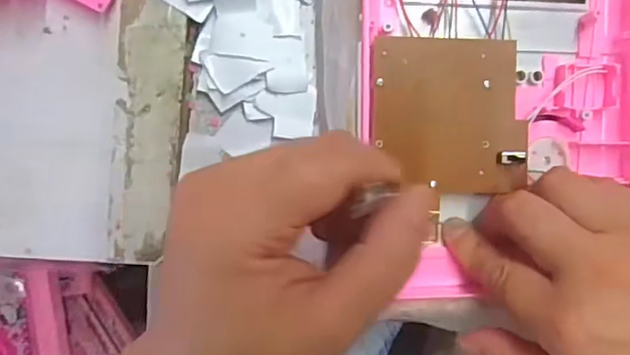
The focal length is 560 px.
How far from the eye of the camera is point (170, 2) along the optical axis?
0.287 metres

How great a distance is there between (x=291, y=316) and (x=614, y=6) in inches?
8.23

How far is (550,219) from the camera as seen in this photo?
211 millimetres

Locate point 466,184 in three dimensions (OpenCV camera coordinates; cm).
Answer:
(7.3, 0.3, 25.8)

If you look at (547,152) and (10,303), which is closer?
(547,152)

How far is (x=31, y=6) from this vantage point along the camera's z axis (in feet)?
0.971

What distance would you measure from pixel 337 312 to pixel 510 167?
123mm

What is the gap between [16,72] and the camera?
299 millimetres

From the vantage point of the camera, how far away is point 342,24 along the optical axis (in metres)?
0.267

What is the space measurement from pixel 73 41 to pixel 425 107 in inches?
6.74

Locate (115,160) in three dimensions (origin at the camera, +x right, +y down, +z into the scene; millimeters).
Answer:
(-92, -9, 298)

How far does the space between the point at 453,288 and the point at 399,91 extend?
0.101 m

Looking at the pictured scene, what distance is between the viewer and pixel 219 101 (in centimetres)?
29.8

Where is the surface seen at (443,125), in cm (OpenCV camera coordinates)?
(6.1, -2.4, 25.6)

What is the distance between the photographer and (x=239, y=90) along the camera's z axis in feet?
0.961

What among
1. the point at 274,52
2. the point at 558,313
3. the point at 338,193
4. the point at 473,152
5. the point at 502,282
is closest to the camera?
the point at 338,193

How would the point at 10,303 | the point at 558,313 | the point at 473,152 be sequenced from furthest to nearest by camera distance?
the point at 10,303
the point at 473,152
the point at 558,313

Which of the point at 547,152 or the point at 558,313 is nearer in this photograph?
the point at 558,313

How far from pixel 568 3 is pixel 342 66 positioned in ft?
0.384

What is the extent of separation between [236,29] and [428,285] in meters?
0.159

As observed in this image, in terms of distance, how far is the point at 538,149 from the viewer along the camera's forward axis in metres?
0.264

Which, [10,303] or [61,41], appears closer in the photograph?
[61,41]

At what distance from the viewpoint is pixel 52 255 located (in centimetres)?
30.6
